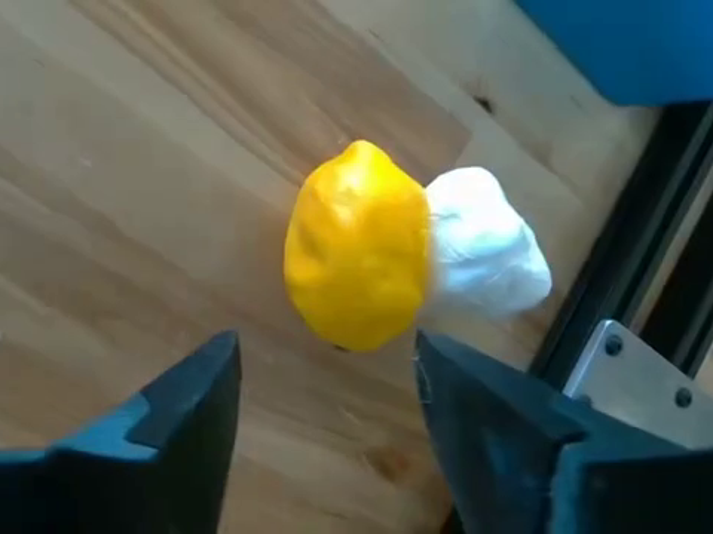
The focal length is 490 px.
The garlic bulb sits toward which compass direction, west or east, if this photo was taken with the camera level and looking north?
east
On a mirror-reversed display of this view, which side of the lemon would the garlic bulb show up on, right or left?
left
